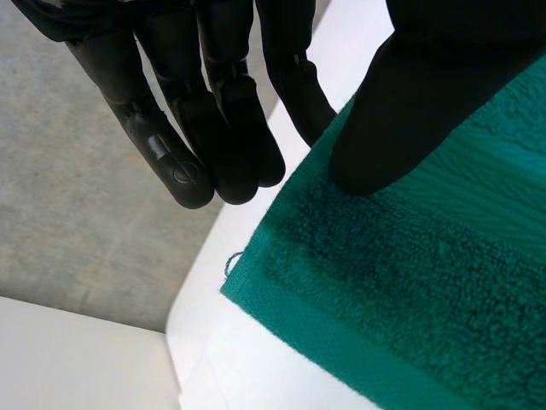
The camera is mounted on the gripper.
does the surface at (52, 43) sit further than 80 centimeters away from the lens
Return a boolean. false
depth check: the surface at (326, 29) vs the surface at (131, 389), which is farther surface at (326, 29)
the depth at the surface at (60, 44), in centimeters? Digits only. 43.2
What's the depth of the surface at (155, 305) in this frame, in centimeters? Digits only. 57.8
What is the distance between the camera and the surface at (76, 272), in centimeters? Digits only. 51.0
